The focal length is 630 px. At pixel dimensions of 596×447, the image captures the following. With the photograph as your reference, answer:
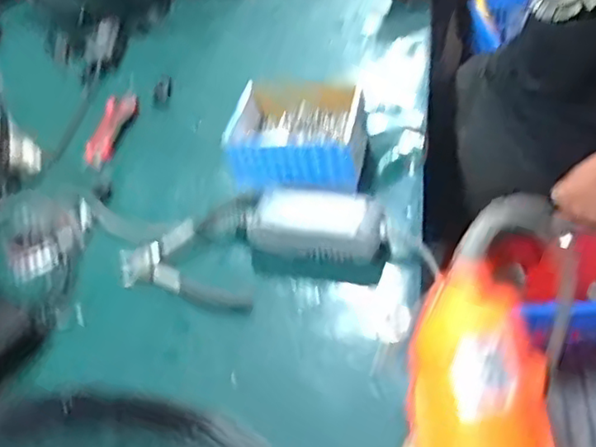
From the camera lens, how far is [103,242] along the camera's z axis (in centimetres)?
65.8

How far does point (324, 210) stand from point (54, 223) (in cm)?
30.9

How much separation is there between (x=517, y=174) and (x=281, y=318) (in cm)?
54.6

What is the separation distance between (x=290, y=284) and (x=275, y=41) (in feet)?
3.18

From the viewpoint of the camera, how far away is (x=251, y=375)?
0.49 meters

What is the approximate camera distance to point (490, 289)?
0.25 meters

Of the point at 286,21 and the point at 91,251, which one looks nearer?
the point at 91,251

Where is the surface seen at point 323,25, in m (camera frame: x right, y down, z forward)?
(0.054, -0.422, 1.348)

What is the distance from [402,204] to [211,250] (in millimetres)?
191

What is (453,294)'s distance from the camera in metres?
0.25

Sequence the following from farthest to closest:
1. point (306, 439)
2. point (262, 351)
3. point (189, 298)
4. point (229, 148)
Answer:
point (229, 148)
point (189, 298)
point (262, 351)
point (306, 439)

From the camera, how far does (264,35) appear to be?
140.7cm

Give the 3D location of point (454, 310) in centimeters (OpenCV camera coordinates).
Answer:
(6.3, 3.5, 25.3)

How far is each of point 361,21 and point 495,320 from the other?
1132 millimetres

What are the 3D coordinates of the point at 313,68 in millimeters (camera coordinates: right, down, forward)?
(35, -357, 1450)

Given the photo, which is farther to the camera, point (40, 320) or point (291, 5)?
point (291, 5)

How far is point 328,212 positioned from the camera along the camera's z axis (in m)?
0.57

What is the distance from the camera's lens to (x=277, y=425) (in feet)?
1.47

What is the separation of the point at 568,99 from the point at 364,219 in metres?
0.43

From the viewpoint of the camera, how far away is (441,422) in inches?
9.79

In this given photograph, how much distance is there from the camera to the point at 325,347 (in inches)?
19.90

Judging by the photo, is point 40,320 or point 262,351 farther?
point 40,320

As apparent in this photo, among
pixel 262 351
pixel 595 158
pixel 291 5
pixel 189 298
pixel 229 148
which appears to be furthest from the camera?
pixel 291 5
